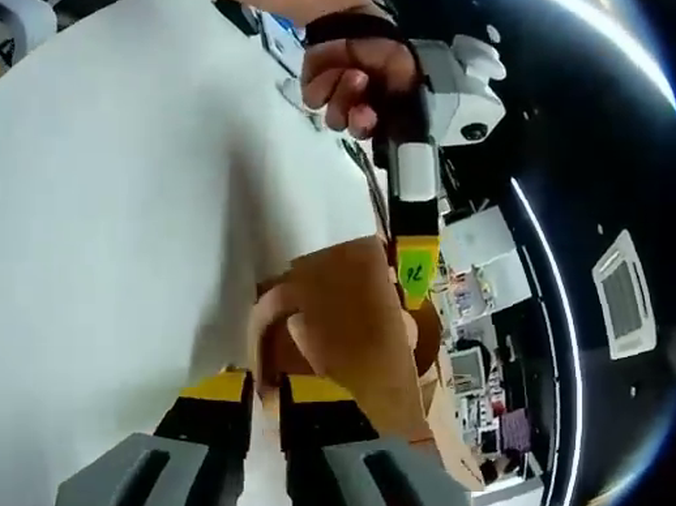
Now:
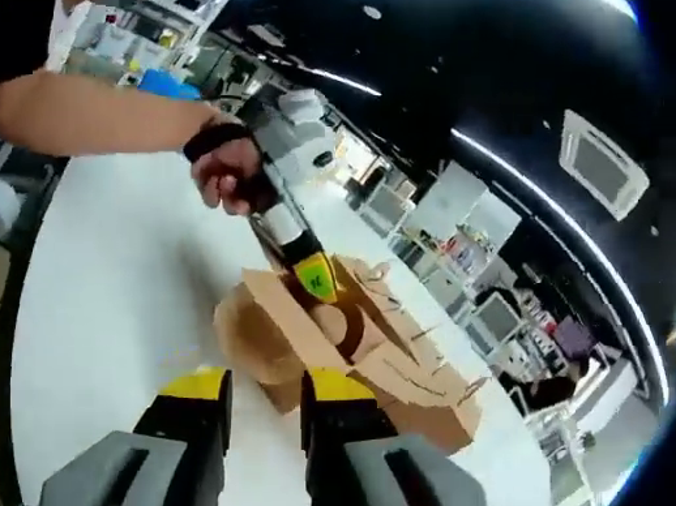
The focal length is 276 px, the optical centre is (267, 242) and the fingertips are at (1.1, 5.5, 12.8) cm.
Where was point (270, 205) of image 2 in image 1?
[409, 139]
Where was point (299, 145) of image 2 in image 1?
[468, 94]
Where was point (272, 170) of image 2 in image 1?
[429, 99]
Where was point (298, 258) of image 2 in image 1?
[409, 231]
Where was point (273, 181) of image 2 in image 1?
[427, 112]
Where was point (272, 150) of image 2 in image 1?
[435, 78]
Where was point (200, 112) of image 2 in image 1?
out of view
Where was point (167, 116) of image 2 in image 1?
out of view
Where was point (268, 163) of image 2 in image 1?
[428, 89]
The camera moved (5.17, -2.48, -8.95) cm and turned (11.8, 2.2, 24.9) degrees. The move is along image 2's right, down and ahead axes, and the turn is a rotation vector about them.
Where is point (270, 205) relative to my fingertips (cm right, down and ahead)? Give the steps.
Same point in image 1: (409, 139)
Lens distortion: too large to triangulate
Depth ~ 22.7 cm
Right of the camera = (x - centre x) * depth / focal length = (270 - 267) * 22.7 / 276 = 0.2 cm
Down from the camera = (y - centre y) * depth / focal length = (205 - 242) * 22.7 / 276 = -3.0 cm
From the fingertips = (right, down, depth) - fingertips = (0.2, -3.0, 22.7) - (1.1, 5.5, 12.8) = (-0.9, -8.5, 9.9) cm
Between the fingers? no
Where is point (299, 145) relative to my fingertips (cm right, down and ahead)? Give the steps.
Same point in image 1: (468, 94)
Lens distortion: too large to triangulate
Depth ~ 22.9 cm
Right of the camera ~ 2.8 cm
Down from the camera ~ -8.5 cm
From the fingertips = (right, down, depth) - fingertips = (2.8, -8.5, 22.9) - (1.1, 5.5, 12.8) = (1.7, -14.0, 10.1) cm
Between the fingers? no
